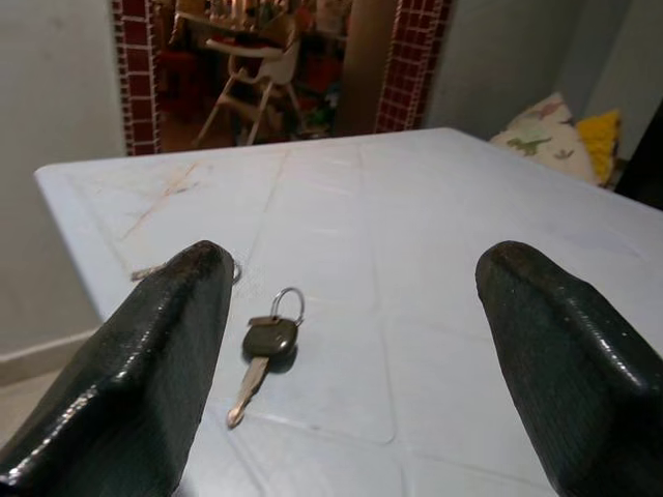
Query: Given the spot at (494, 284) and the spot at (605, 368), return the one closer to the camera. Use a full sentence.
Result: Looking at the spot at (494, 284) and the spot at (605, 368), what sits nearer the lens is the spot at (605, 368).
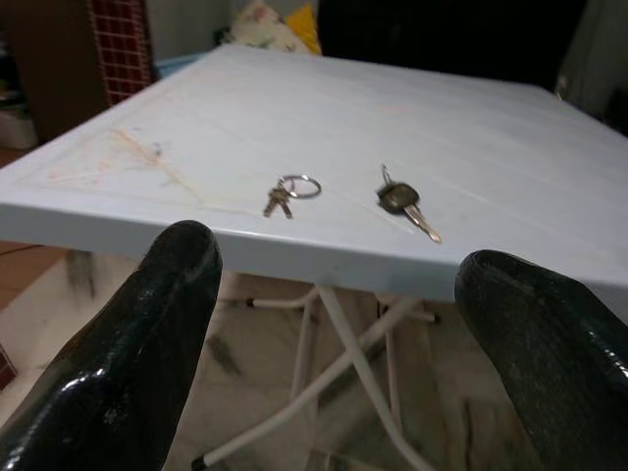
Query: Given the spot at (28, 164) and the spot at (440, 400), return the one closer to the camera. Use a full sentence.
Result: Looking at the spot at (28, 164) and the spot at (440, 400), what sits nearer the lens is the spot at (28, 164).
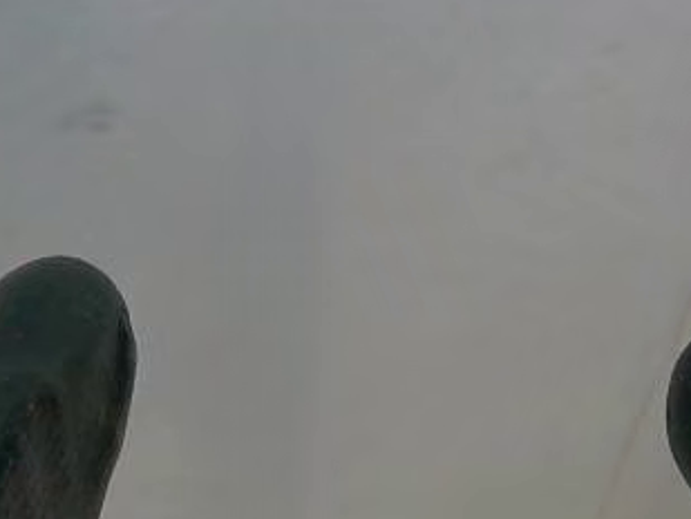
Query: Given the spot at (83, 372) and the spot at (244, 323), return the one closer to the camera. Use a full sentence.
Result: Looking at the spot at (83, 372) and the spot at (244, 323), what sits nearer the lens is the spot at (83, 372).
